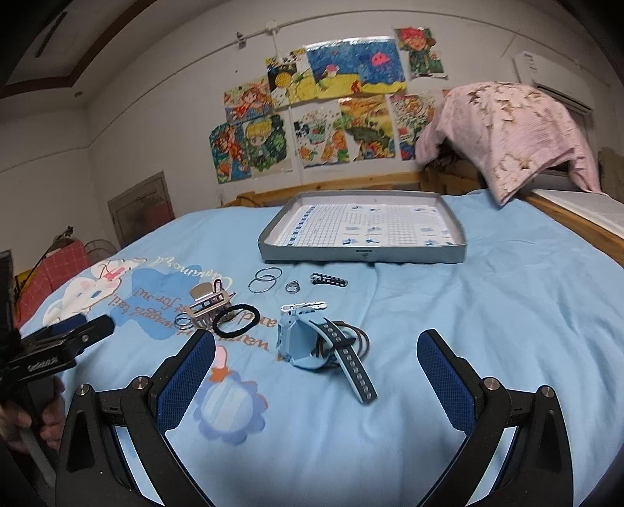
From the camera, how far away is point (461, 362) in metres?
0.073

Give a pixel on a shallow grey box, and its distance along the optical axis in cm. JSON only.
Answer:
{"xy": [362, 256], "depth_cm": 36.0}

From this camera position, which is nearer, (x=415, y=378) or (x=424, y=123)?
(x=415, y=378)

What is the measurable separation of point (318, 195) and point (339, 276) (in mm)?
299

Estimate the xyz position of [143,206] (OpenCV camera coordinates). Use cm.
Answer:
(-140.7, -47.9, 158.7)

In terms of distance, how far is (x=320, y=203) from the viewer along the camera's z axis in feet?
1.930

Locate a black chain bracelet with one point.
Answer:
(330, 280)

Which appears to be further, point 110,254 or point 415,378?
point 110,254

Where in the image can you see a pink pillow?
(514, 132)

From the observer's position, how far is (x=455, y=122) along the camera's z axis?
538 mm

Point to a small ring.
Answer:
(291, 288)

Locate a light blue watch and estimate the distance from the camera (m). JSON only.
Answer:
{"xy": [307, 343], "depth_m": 0.217}

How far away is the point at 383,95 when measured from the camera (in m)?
1.006

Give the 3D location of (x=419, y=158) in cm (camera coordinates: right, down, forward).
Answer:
(50.7, -50.8, 99.3)

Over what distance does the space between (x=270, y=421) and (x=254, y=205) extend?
1.272 meters

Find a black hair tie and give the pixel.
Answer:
(236, 319)

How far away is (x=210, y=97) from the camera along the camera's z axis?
1146mm

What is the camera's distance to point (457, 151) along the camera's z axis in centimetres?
64.8

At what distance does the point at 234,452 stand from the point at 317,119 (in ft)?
4.469

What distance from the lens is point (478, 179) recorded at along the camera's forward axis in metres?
0.574

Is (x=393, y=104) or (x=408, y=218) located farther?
(x=393, y=104)

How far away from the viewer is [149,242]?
0.513 metres

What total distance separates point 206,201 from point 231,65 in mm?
931
